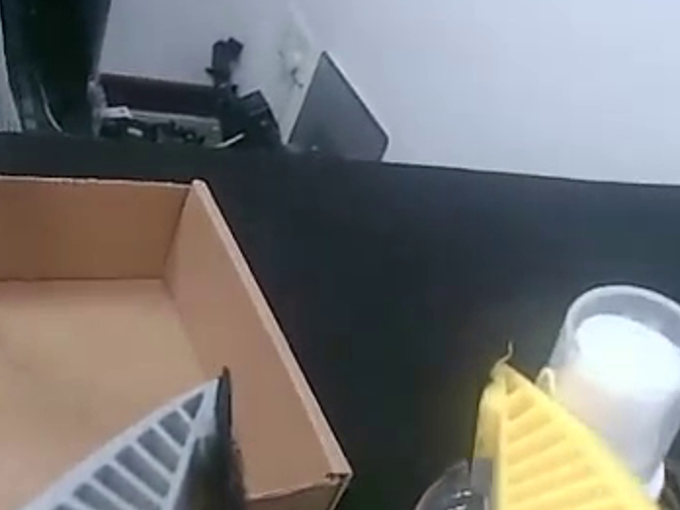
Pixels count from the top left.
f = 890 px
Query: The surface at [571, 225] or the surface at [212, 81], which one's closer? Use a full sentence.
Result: In this photo, of the surface at [212, 81] and the surface at [571, 225], the one closer to the camera is the surface at [571, 225].
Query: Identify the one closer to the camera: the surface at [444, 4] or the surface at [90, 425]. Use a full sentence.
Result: Of the two, the surface at [444, 4] and the surface at [90, 425], the one nearest the camera is the surface at [90, 425].
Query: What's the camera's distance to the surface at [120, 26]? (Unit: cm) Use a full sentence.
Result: The surface at [120, 26] has a depth from the camera of 159.0 cm.
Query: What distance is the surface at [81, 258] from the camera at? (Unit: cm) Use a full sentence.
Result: From where the picture was taken, the surface at [81, 258] is about 36.7 cm away.
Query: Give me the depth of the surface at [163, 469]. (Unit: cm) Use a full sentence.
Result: From the viewpoint of this photo, the surface at [163, 469] is 10.8 cm away.
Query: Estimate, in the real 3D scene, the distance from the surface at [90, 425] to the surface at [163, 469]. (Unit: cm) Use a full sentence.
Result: Between the surface at [90, 425] and the surface at [163, 469], the distance is 22.5 cm.
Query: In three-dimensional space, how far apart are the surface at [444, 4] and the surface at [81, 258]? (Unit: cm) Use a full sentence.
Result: As the crow flies, the surface at [444, 4] to the surface at [81, 258] is 81.3 cm.
